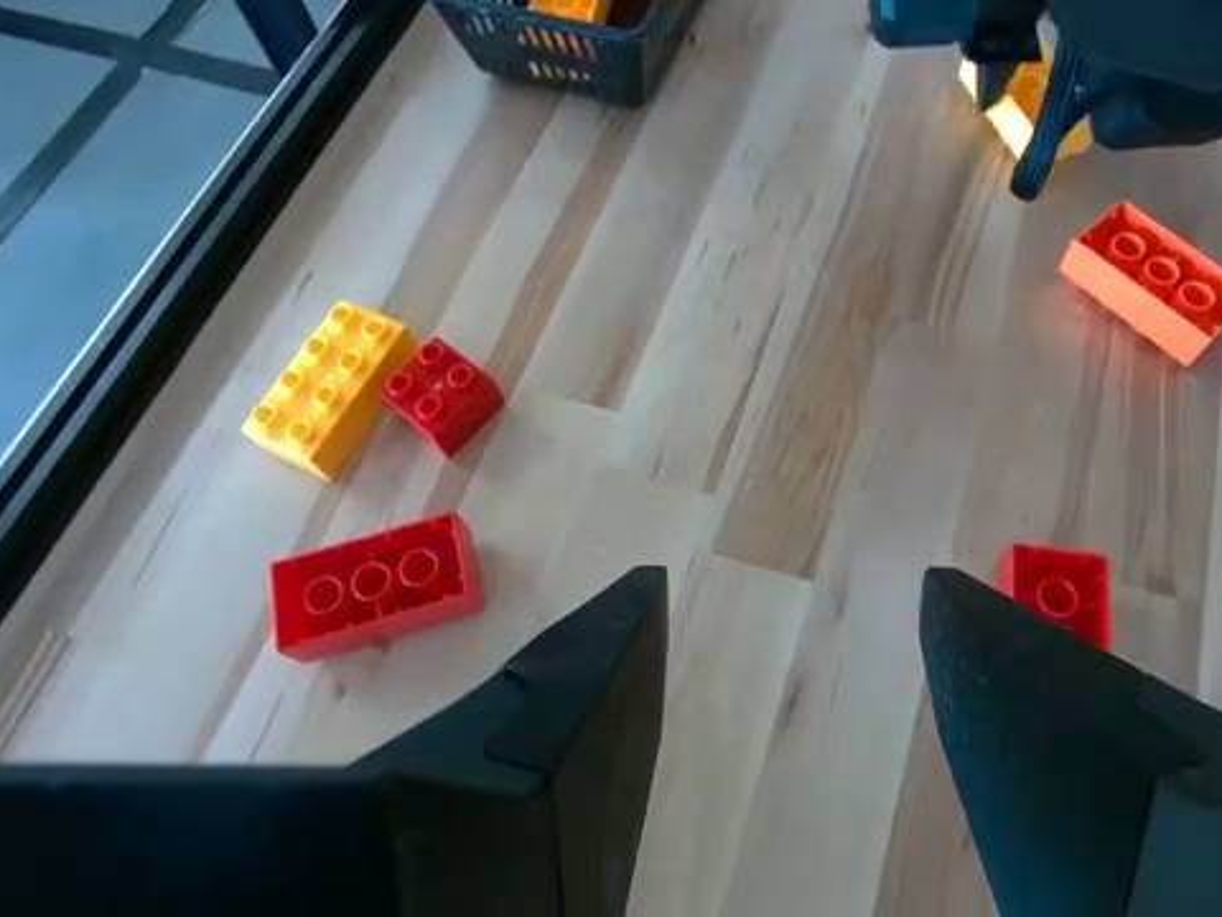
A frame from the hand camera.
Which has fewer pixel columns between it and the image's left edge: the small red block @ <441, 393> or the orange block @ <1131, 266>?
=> the small red block
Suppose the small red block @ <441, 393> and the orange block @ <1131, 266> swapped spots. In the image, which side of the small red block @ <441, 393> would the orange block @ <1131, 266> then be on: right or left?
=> left
